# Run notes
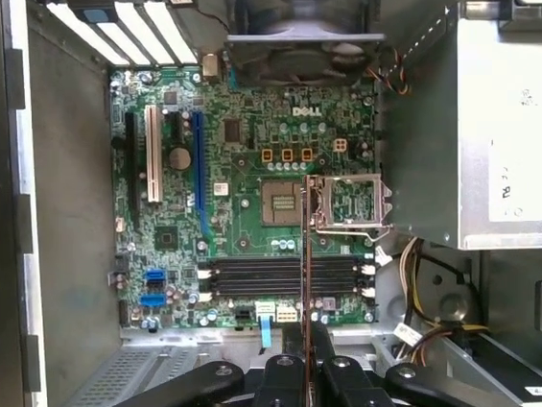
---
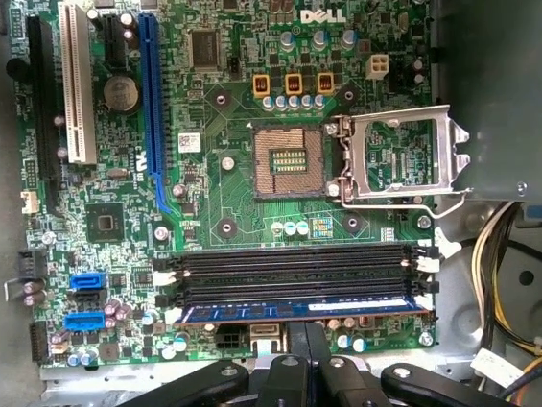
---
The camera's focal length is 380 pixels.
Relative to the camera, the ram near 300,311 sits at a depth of 20.5 cm.
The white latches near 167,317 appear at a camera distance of 20.8 cm.
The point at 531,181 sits 15.3 cm from the camera.
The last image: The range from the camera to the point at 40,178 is 21.5 cm.
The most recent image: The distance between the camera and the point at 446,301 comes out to 23.8 cm.
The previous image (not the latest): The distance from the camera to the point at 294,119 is 35.5 cm.
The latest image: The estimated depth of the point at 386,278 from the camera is 22.1 cm.
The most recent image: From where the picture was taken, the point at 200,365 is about 23.2 cm away.
